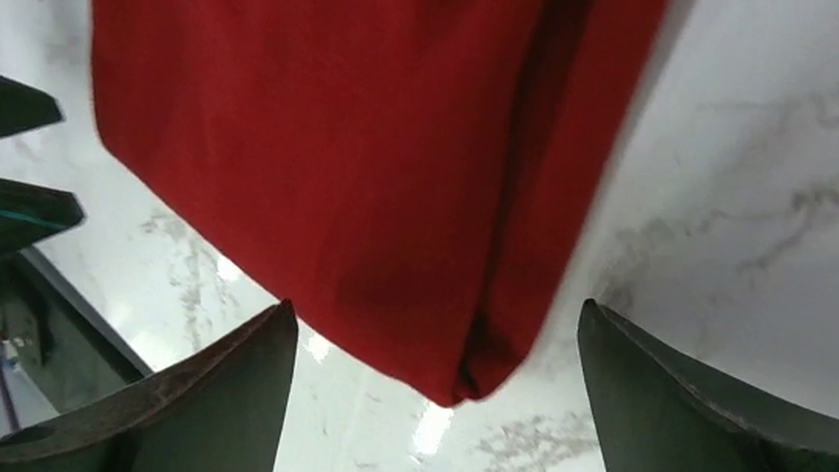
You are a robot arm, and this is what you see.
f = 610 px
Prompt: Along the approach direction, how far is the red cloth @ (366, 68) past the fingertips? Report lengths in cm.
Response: Around 4.3 cm forward.

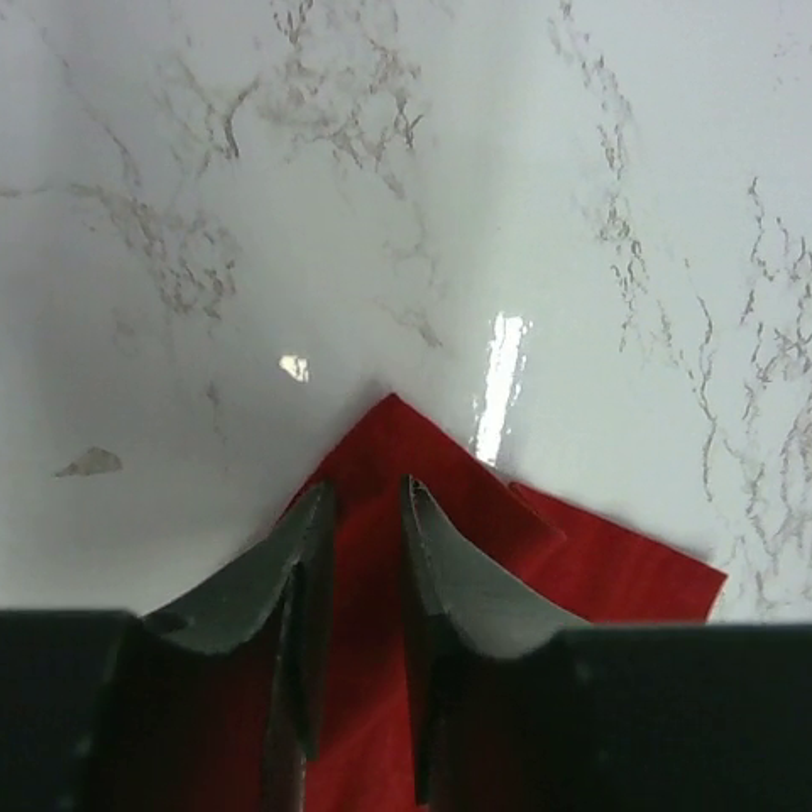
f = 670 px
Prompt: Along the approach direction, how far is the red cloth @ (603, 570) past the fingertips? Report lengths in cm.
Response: Around 0.6 cm forward.

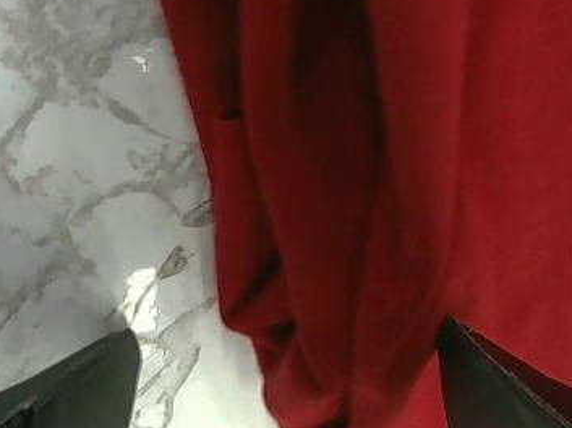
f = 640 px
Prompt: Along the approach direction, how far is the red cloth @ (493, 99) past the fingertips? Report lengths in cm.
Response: Around 4.0 cm forward.

